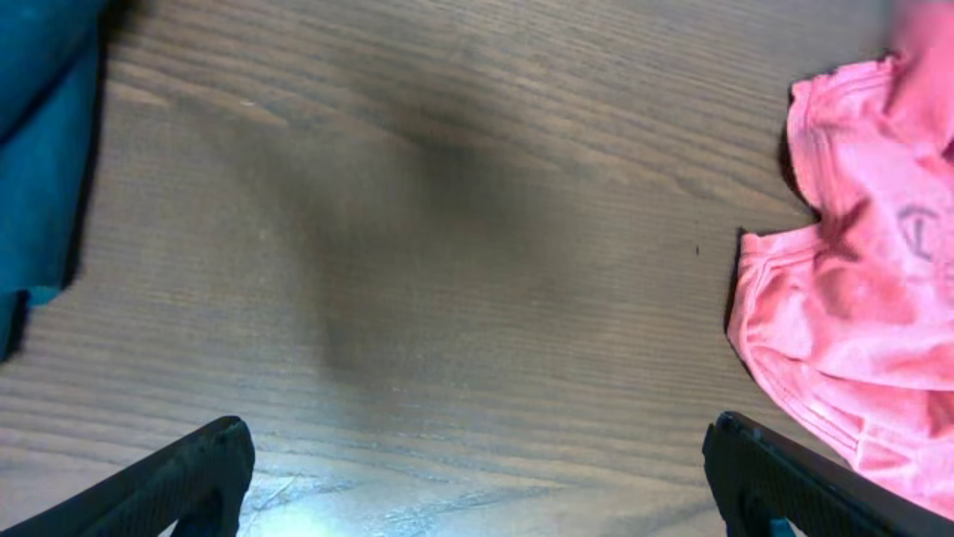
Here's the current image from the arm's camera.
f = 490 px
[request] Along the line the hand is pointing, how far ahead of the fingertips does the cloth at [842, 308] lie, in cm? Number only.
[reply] 20.1
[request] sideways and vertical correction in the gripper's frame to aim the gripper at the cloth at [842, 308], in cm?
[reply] 23.7 to the right, then 8.9 down
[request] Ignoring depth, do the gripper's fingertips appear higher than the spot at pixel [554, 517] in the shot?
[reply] yes
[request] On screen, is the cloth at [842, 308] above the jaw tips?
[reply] yes
